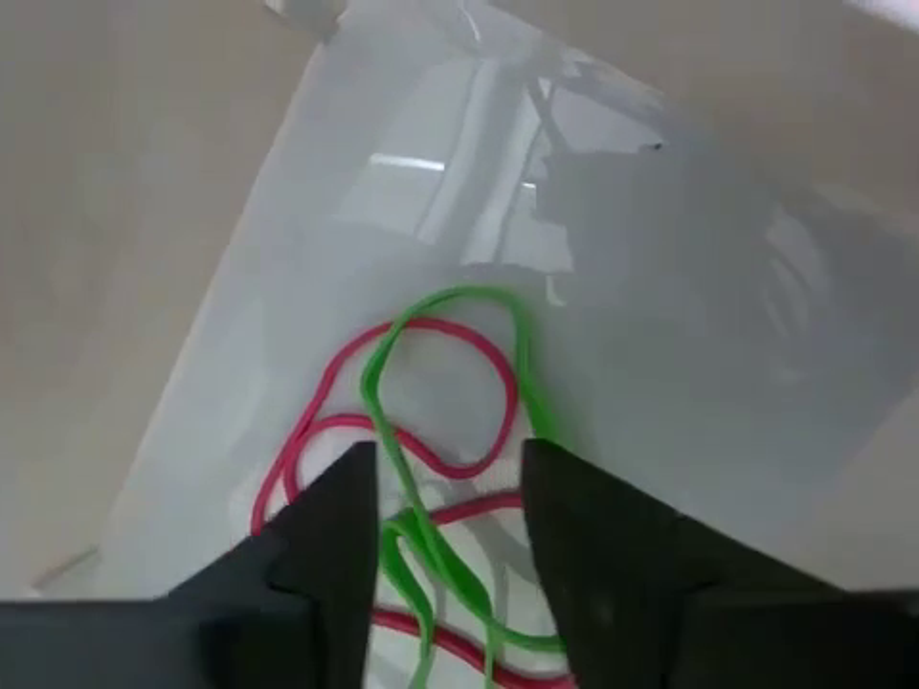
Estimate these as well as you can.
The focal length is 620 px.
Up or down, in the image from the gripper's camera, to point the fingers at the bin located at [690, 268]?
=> Up.
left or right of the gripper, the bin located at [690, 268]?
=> Right.
